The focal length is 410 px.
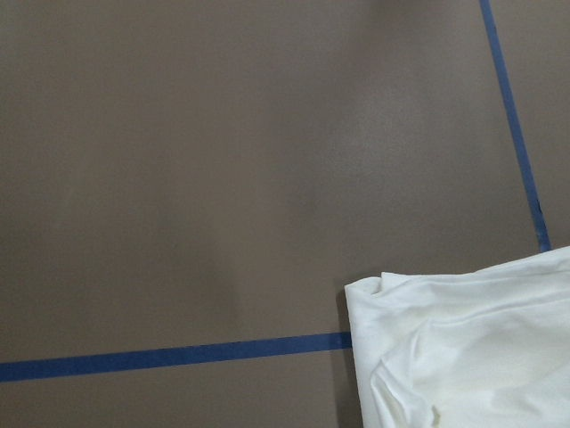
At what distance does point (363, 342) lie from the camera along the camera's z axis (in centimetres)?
25.3

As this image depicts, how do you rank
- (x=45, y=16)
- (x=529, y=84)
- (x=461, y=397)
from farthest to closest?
1. (x=529, y=84)
2. (x=45, y=16)
3. (x=461, y=397)

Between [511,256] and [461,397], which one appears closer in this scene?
[461,397]

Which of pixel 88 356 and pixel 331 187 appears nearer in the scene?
pixel 88 356

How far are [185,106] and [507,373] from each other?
0.277 metres

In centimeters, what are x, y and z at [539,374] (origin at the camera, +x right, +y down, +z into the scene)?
(16.5, 10.3, 26.8)

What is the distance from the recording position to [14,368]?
0.225 m

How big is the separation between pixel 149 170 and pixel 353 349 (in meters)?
0.173

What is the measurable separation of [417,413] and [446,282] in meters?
0.084

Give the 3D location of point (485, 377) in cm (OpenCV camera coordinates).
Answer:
(12.8, 10.3, 26.4)

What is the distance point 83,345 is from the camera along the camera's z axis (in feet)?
0.771

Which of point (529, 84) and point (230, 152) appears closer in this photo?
point (230, 152)

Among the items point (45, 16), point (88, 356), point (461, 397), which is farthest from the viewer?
point (45, 16)

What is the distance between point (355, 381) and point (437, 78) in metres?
0.238

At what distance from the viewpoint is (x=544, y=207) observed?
31.5cm

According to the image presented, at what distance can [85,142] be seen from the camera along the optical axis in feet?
0.878

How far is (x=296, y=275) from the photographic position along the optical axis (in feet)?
0.869

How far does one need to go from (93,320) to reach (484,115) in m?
0.317

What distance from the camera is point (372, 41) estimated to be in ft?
1.076

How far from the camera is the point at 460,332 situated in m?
0.266

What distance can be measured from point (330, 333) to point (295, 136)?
0.135 metres

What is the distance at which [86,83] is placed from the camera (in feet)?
0.913

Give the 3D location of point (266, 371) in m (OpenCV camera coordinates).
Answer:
(-0.011, 0.092, 0.246)
